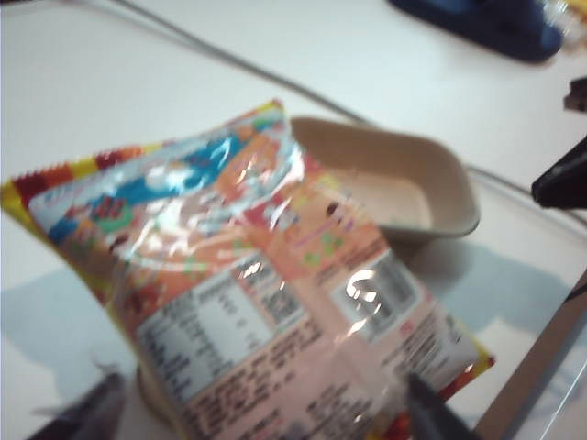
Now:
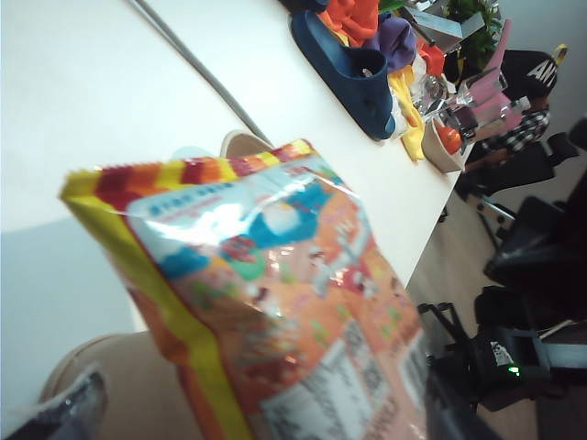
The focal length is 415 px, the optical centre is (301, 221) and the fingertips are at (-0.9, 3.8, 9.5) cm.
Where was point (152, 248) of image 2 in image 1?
[43, 225]
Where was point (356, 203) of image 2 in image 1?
[277, 141]
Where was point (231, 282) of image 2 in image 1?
[94, 237]
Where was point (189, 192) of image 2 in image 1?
[85, 177]
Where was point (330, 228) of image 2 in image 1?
[236, 172]
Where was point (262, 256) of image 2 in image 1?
[131, 211]
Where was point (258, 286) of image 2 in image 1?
[117, 235]
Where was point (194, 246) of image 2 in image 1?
[69, 215]
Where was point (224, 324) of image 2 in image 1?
[102, 271]
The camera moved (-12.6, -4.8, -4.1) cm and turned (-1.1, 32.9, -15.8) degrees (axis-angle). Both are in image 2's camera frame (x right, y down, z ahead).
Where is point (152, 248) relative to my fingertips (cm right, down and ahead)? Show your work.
In image 1: (43, 225)
Lens distortion: small
With the camera's turn undone = (43, 225) rotated by (1.1, -32.9, 15.8) degrees = (-550, 22)
Parallax in x = -550 − 152 = -702 px
Pixels from centre = -550 − 301 = -851 px
Depth = (focal length × move right − pixels from centre × move ahead) / parallax = (415 × (-12.6) − (-851) × (-4.1)) / (-702) = (-5229 − 3489.1) / (-702) = -8718.1 / (-702) = 12.4 cm
Right of the camera = (x − centre x) × depth / focal length = (152 − 301) × 12.4 / 415 = -4.5 cm
Down from the camera = (y − centre y) × depth / focal length = (248 − 221) × 12.4 / 415 = 0.8 cm
Offset = (right, down, depth) − fingertips = (-4.5, 0.8, 12.4) − (-0.9, 3.8, 9.5) = (-3.6, -3.0, 2.9) cm
Between the fingers? no
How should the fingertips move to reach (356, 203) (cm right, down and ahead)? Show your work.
In image 1: (277, 141)
Lens distortion: small
With the camera's turn undone = (277, 141) rotated by (1.1, -32.9, 15.8) degrees = (33, 72)
Parallax in x = 33 − 356 = -323 px
Pixels from centre = 33 − 301 = -268 px
Depth = (focal length × move right − pixels from centre × move ahead) / parallax = (415 × (-12.6) − (-268) × (-4.1)) / (-323) = (-5229 − 1098.8) / (-323) = -6327.8 / (-323) = 19.6 cm
Right of the camera = (x − centre x) × depth / focal length = (356 − 301) × 19.6 / 415 = 2.6 cm
Down from the camera = (y − centre y) × depth / focal length = (203 − 221) × 19.6 / 415 = -0.9 cm
Offset = (right, down, depth) − fingertips = (2.6, -0.9, 19.6) − (-0.9, 3.8, 9.5) = (3.5, -4.7, 10.1) cm
Between the fingers? no
